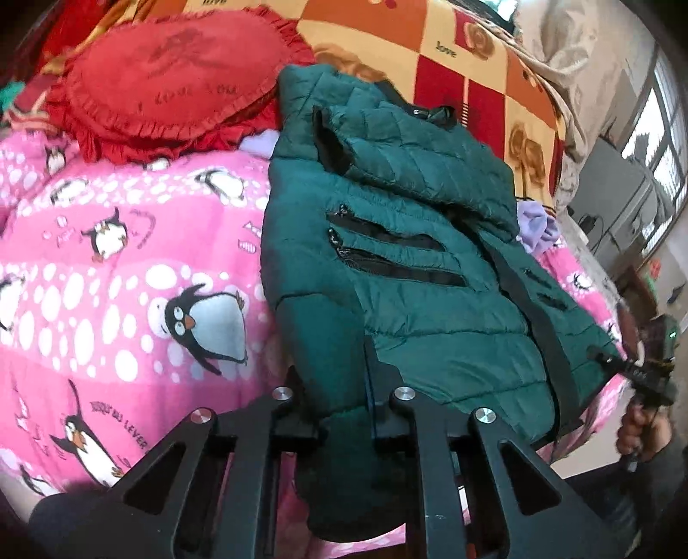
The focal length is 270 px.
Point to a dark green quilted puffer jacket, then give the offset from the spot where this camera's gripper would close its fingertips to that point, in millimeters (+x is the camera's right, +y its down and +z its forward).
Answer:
[412, 266], offset (52, -46, 56)

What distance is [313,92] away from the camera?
0.280m

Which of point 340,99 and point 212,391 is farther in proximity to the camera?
point 340,99

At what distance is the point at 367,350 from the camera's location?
10.9cm

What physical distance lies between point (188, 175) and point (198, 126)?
9.7 cm

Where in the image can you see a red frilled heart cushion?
[163, 81]

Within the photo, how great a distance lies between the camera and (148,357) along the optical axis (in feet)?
0.340

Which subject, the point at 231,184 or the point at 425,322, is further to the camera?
the point at 231,184

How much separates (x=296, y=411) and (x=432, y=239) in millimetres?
193

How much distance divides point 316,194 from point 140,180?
0.186 meters

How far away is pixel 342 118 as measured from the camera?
10.31 inches

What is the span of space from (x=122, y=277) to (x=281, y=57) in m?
0.420

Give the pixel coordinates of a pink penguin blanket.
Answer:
[129,266]

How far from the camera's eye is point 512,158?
20.81 inches

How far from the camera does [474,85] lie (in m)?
0.441

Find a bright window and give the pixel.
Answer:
[662,137]

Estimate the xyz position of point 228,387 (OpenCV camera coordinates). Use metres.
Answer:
(-0.056, 0.052, 0.116)

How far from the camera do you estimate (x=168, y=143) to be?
236mm

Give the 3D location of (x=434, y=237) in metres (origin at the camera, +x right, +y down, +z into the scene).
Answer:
(0.086, -0.041, 0.231)

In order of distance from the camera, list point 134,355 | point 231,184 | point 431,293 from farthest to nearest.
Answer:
1. point 231,184
2. point 431,293
3. point 134,355

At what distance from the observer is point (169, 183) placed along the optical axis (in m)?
0.202
